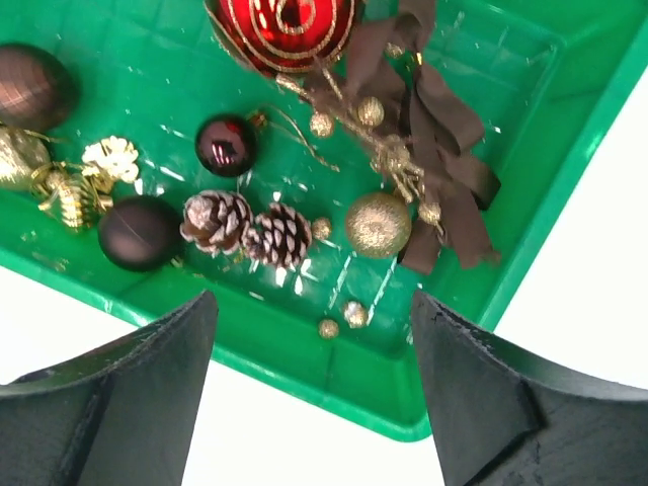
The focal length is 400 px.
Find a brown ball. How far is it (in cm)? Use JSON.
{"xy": [38, 93], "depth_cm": 21.4}
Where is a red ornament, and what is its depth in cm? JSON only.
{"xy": [277, 35], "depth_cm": 16.8}
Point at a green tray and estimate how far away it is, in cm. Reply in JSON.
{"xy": [548, 70], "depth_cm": 21.6}
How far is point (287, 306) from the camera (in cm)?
26.4
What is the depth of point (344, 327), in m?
0.264
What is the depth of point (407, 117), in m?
0.195
